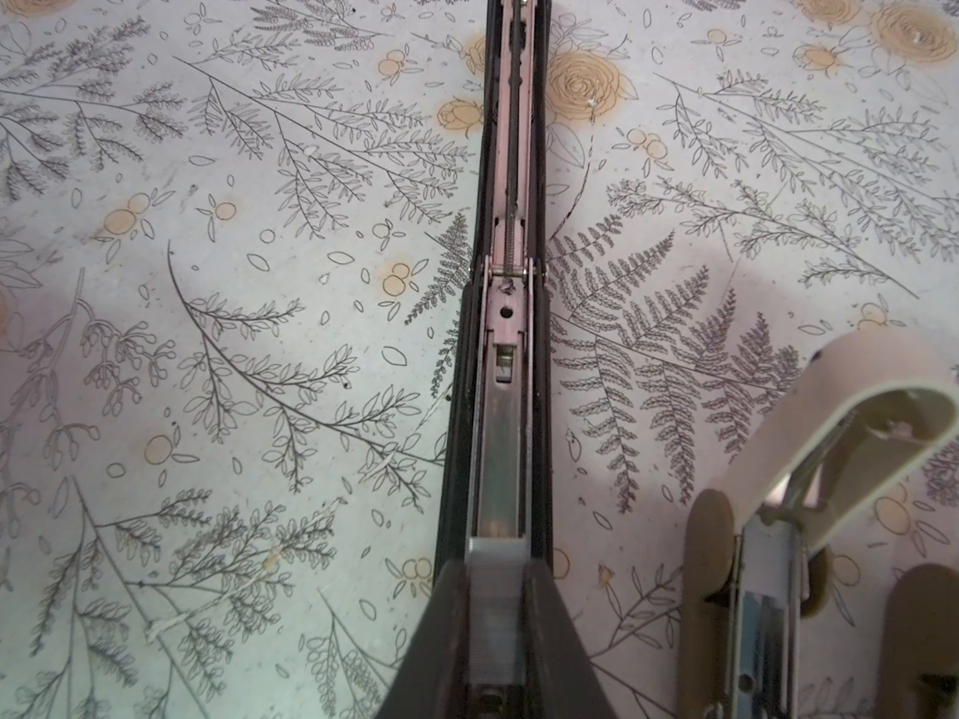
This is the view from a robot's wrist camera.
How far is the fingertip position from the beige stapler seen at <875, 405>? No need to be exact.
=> 8 cm
